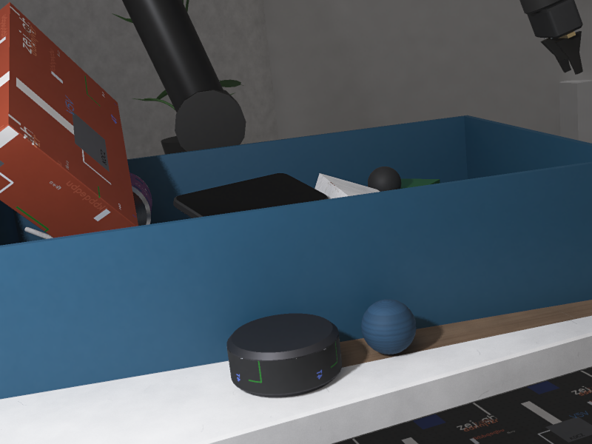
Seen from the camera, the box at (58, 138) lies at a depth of 710mm.
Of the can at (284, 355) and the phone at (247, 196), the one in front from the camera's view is the can.
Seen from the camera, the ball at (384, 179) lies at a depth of 916mm.
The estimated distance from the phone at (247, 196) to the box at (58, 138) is 182mm.
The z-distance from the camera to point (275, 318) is 625mm.
